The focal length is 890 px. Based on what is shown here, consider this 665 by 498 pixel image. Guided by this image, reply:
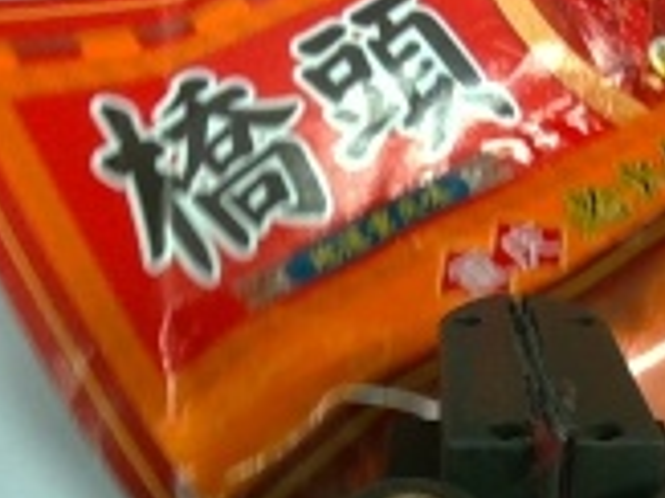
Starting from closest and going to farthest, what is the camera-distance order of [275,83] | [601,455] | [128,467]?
1. [601,455]
2. [128,467]
3. [275,83]

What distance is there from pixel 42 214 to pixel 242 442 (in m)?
0.044

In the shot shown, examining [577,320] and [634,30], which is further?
[634,30]

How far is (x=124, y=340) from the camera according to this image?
0.124 metres

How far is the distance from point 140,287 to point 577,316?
0.062 meters

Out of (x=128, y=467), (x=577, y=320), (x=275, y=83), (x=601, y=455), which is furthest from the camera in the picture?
(x=275, y=83)

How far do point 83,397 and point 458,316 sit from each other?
0.053m

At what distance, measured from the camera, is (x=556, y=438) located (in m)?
0.076

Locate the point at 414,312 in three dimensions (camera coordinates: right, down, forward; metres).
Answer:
(0.011, 0.008, 0.115)

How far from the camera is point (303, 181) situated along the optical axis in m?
0.139

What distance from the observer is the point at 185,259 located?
13.1cm

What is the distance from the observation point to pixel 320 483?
101 millimetres

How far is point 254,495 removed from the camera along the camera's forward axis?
0.337ft

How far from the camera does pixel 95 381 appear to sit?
121 millimetres

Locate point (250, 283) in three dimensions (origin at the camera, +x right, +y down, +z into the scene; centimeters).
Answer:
(-1.1, 0.5, 13.1)

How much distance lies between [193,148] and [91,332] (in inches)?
1.28

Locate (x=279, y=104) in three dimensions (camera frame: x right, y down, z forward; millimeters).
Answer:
(-8, -23, 145)

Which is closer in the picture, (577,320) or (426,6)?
(577,320)

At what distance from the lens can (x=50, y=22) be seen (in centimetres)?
14.2

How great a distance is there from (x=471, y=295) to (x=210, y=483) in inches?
1.65

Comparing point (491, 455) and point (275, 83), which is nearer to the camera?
point (491, 455)

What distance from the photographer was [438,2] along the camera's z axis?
0.511 ft

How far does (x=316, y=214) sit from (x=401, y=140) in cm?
1.9
